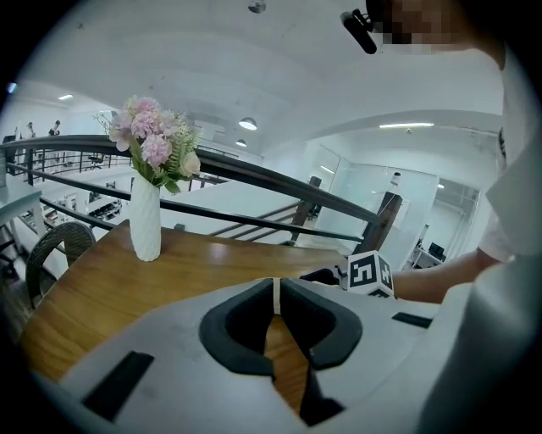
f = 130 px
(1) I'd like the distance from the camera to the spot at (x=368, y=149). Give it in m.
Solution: 2.673 m.
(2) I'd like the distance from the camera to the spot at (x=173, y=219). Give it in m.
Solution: 1.758 m.
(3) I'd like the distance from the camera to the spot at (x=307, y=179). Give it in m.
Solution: 3.000 m.
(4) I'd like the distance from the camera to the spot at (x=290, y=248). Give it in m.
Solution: 0.530 m.
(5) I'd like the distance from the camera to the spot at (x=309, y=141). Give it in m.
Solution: 2.744 m.
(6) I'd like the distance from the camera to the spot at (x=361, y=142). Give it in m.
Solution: 2.817 m.
